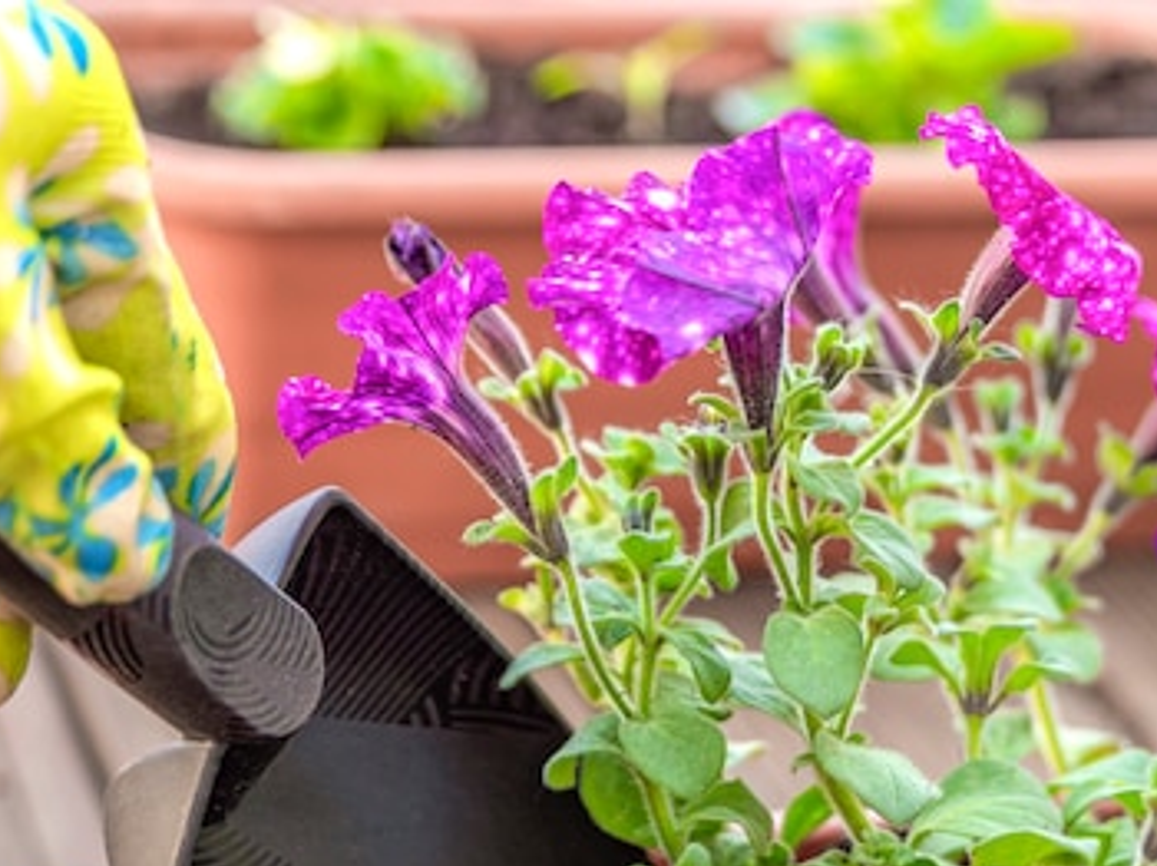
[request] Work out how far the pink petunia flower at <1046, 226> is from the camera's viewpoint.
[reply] Roughly 73.2 cm
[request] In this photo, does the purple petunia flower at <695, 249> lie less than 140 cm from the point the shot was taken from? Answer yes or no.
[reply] Yes
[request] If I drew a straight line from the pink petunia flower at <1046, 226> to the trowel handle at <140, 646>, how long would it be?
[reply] Roughly 19.5 cm
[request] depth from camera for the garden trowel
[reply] Roughly 77.6 cm
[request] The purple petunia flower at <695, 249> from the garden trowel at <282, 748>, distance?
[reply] Roughly 14.0 cm
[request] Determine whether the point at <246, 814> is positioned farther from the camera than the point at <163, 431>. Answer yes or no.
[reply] Yes
